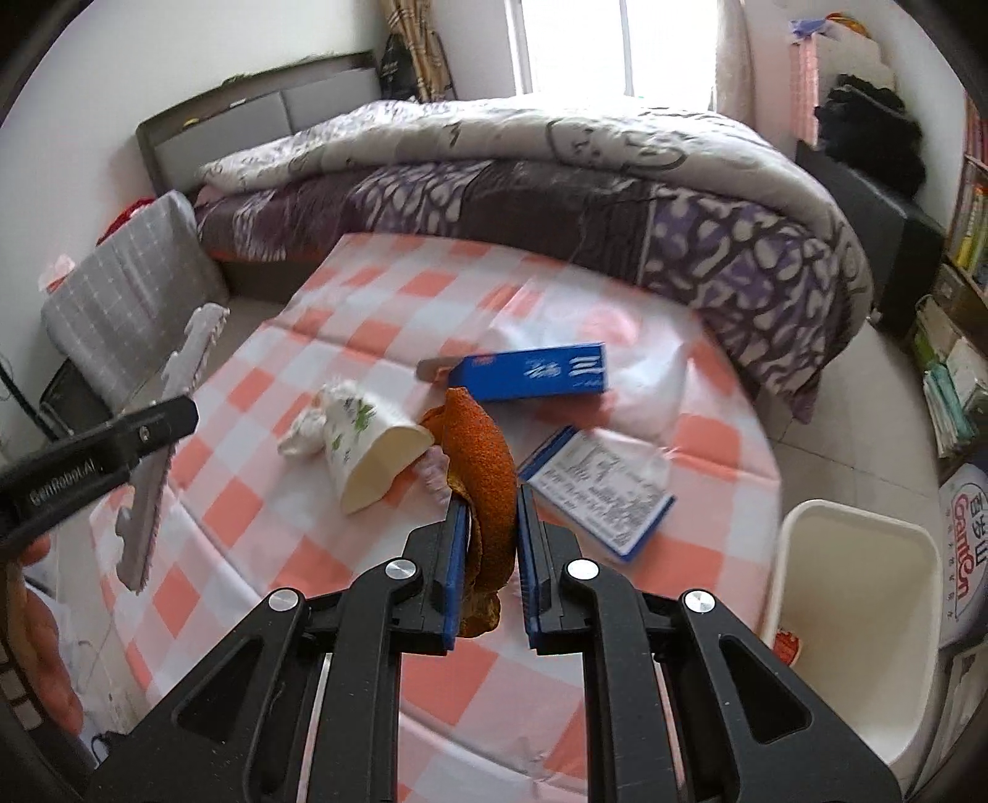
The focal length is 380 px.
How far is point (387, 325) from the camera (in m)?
0.397
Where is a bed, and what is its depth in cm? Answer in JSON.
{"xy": [525, 185], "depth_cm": 45.8}
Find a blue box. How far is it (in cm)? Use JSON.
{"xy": [530, 370], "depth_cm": 27.1}
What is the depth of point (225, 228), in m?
0.856
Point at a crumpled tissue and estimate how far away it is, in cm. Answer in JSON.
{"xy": [302, 432], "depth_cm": 29.0}
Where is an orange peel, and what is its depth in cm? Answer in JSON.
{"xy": [481, 451], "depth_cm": 11.1}
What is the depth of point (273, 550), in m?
0.247
